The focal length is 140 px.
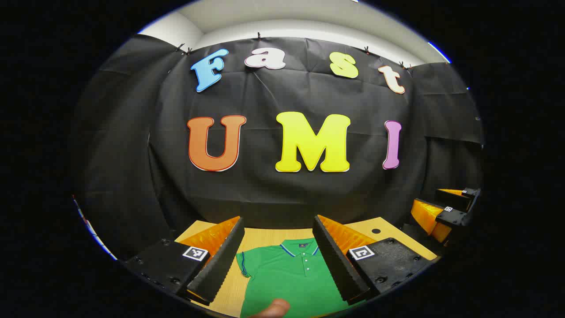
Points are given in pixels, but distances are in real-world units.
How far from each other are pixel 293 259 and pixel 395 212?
625mm

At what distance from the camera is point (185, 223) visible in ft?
2.024

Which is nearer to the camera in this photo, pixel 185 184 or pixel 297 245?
pixel 297 245

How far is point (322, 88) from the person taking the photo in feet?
1.966

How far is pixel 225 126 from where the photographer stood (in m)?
0.597

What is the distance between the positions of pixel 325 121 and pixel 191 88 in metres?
0.758

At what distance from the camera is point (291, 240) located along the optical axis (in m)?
0.532

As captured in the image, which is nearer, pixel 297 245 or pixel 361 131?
pixel 297 245

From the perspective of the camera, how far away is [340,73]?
1.967 ft

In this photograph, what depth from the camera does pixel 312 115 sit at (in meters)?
0.599

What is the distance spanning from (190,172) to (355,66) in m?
1.183

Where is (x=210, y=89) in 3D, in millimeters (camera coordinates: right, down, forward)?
(-374, -439, 588)

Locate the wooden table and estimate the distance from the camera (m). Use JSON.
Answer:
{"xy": [265, 236], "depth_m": 0.568}

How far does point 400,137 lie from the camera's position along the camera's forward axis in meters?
0.552

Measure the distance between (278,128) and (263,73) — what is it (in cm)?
36.1

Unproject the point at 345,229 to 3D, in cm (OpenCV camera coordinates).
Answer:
(5.8, 6.9, 10.4)

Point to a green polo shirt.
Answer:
(287, 276)

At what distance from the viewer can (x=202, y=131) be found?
589 millimetres
